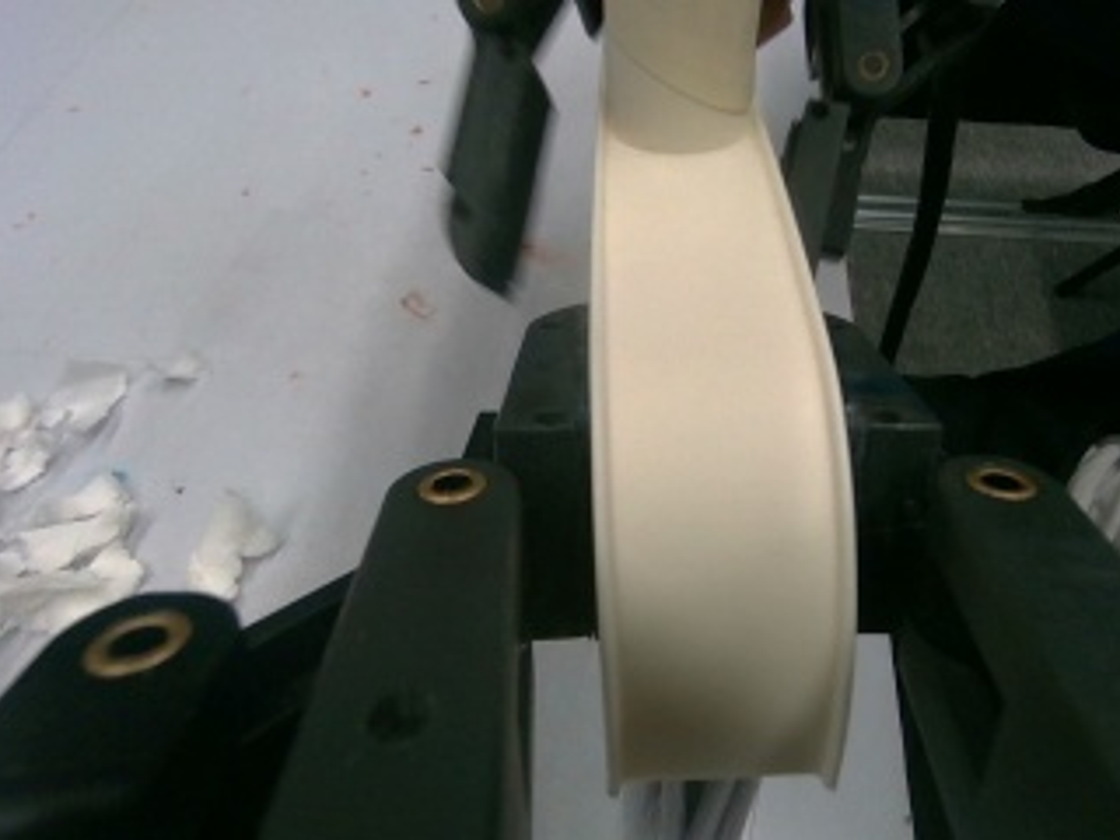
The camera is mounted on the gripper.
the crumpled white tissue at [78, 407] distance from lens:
24.0 centimeters
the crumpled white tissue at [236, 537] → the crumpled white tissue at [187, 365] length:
7.2 centimeters
